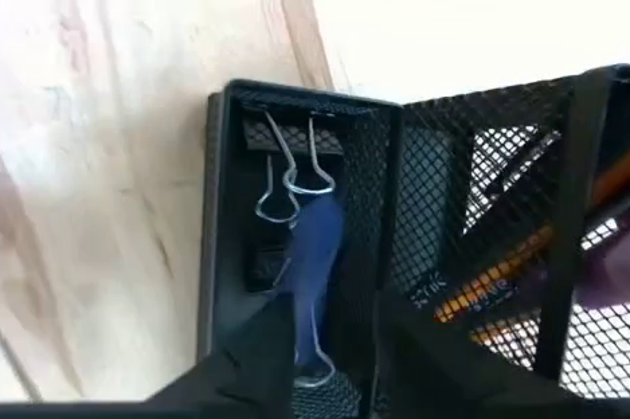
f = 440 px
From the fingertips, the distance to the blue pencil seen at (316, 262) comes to 2 in.
